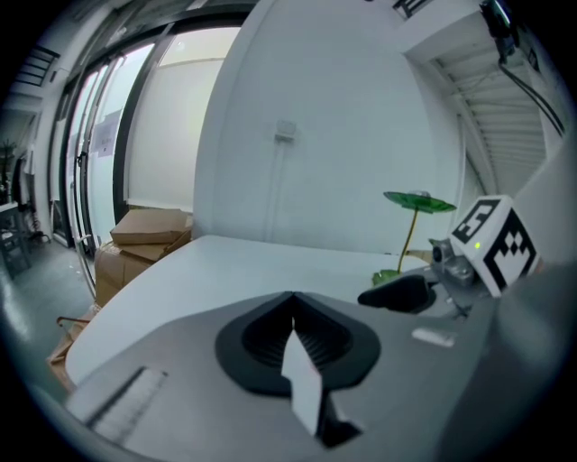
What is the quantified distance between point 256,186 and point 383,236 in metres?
0.83

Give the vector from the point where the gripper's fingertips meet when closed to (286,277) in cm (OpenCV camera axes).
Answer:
(-1.8, 9.1, 25.5)

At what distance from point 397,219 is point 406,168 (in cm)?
35.0

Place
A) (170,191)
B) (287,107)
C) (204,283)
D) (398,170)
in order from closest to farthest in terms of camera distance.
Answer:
(204,283)
(287,107)
(398,170)
(170,191)

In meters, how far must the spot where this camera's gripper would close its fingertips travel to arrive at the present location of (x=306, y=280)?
0.28

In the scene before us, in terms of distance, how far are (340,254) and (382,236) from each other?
0.45 metres

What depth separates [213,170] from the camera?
1.694 ft

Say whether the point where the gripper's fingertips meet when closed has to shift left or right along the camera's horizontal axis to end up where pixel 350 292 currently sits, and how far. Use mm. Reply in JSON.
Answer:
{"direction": "right", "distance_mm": 155}

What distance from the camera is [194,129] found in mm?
696

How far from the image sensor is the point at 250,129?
1.681ft

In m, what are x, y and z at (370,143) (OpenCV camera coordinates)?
(0.439, -0.452, 0.611)

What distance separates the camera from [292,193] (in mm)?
623

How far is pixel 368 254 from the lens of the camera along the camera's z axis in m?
0.61

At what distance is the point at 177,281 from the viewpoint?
10.19 inches

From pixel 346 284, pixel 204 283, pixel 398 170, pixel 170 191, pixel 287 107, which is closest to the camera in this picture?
pixel 204 283

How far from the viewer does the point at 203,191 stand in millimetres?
530

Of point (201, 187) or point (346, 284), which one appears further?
point (201, 187)

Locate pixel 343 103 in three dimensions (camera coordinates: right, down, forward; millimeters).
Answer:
(275, -632, 532)

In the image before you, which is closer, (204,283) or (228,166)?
(204,283)

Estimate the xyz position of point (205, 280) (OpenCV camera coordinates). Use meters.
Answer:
(-0.208, 0.134, 0.290)

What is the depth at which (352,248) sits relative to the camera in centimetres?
76.4

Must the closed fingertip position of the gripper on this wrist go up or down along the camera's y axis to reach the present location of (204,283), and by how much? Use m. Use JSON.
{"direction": "down", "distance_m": 0.085}

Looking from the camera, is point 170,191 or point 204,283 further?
point 170,191

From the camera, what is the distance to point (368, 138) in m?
0.60

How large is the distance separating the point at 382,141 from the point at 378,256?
649 mm

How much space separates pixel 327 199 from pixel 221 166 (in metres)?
0.52

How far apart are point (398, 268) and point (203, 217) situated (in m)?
0.74
